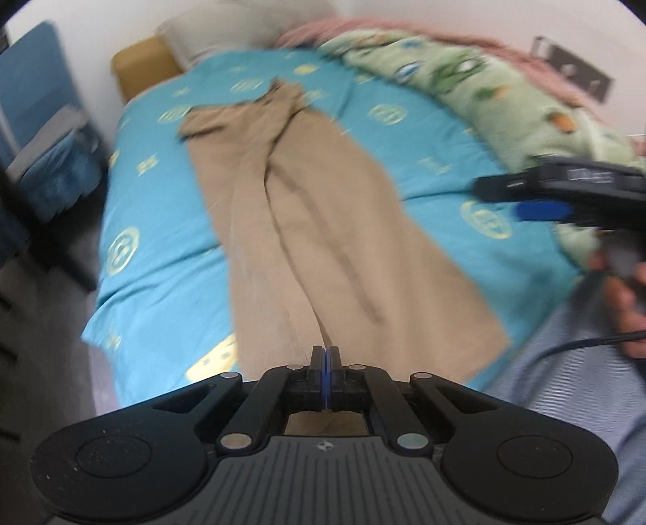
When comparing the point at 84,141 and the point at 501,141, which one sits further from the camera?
the point at 84,141

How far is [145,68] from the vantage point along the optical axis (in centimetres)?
79.2

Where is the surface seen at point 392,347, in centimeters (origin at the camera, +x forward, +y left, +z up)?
(28.7, -6.5, -6.3)

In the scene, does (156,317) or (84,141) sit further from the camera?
(84,141)

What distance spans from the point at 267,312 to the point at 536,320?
0.324 m

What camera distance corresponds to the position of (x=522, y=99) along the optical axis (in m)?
0.402

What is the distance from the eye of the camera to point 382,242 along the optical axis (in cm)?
33.8

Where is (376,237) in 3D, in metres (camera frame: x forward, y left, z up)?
(0.342, -0.058, 0.052)

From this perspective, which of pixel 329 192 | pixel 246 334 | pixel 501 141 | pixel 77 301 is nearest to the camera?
pixel 246 334

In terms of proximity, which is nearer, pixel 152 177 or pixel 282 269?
pixel 282 269

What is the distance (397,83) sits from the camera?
673 millimetres

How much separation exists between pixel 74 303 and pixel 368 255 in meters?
1.095

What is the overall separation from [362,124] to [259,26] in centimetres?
74.3

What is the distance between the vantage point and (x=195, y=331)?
30.6 cm

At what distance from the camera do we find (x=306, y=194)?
38.7 centimetres

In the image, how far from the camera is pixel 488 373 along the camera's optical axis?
0.268m

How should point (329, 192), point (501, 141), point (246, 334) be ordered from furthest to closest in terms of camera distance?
point (501, 141) > point (329, 192) > point (246, 334)

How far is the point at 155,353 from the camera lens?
299mm

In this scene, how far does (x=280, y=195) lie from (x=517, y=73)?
58.3cm

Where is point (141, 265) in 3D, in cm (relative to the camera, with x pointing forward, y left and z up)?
(35.8, 25.1, 2.3)

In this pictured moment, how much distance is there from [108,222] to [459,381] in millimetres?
598

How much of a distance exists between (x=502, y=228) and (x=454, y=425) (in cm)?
43.0

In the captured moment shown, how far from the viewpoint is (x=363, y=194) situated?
0.378 metres
